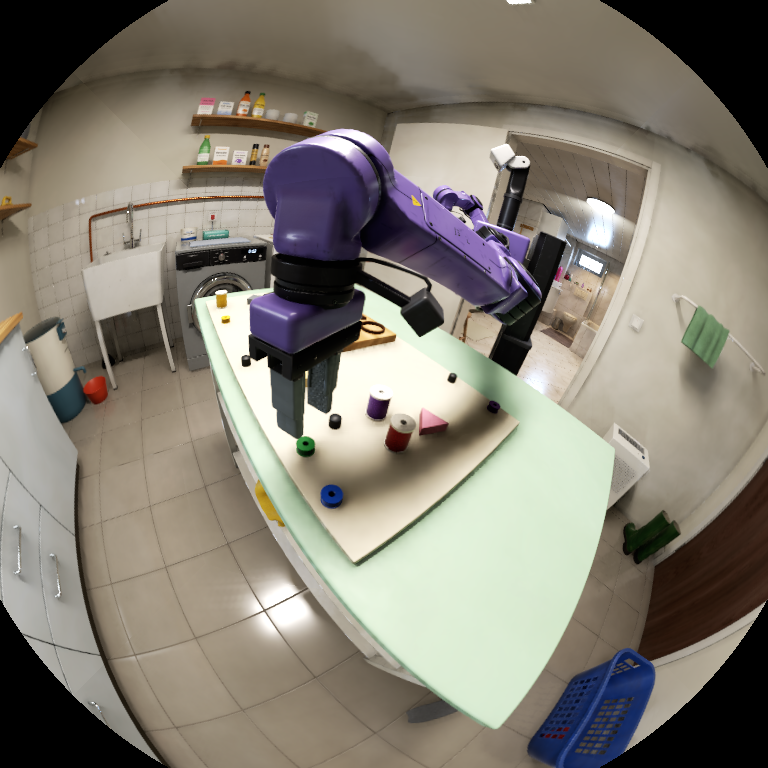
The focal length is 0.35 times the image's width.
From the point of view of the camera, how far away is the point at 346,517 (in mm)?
244

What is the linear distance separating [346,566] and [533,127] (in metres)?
2.294

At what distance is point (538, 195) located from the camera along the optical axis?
2685mm

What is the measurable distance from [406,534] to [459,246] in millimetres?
288

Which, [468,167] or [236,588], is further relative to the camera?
[468,167]

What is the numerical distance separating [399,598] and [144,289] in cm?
184.5

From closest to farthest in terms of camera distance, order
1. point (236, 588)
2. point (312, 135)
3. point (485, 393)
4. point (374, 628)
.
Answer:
1. point (374, 628)
2. point (485, 393)
3. point (236, 588)
4. point (312, 135)

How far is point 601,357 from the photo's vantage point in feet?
4.012

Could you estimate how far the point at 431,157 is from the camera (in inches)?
57.62

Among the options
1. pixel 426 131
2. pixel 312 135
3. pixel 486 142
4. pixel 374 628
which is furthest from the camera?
pixel 312 135

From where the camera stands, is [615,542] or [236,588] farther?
[615,542]

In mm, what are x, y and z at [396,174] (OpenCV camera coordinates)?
(10, -162, 160)

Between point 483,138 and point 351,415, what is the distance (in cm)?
205.8

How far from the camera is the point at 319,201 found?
13.1 cm

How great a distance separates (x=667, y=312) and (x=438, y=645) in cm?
178.4

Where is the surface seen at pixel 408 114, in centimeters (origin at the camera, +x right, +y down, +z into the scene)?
(23.0, -252.8, 156.0)

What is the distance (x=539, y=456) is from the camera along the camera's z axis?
1.287ft

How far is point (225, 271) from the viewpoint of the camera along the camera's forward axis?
4.409 ft

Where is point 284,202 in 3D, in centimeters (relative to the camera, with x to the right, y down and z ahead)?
(-6.4, -11.7, 13.5)

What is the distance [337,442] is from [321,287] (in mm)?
212

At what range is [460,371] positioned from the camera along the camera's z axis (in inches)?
22.75

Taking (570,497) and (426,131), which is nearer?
(570,497)

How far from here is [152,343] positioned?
166.2cm
